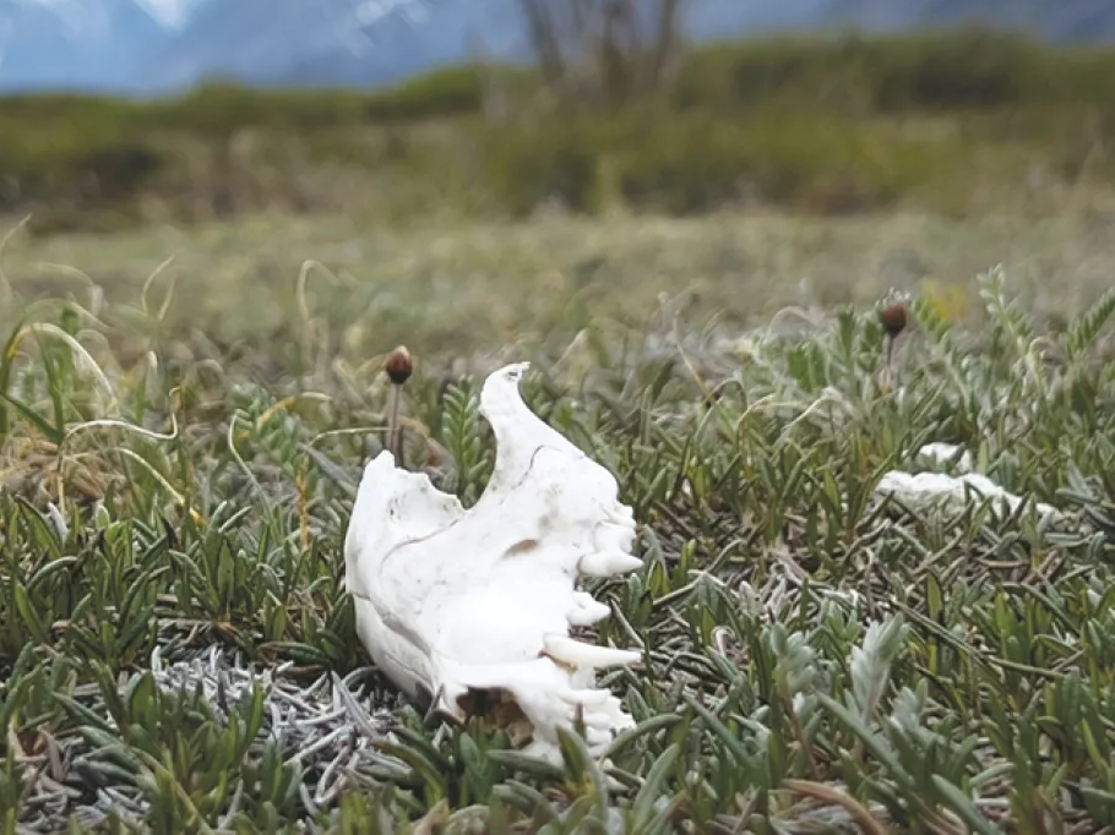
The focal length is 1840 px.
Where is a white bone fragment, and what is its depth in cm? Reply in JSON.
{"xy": [495, 576], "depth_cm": 34.0}
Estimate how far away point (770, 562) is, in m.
0.421
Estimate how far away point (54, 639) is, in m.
0.373
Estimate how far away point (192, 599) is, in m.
0.390
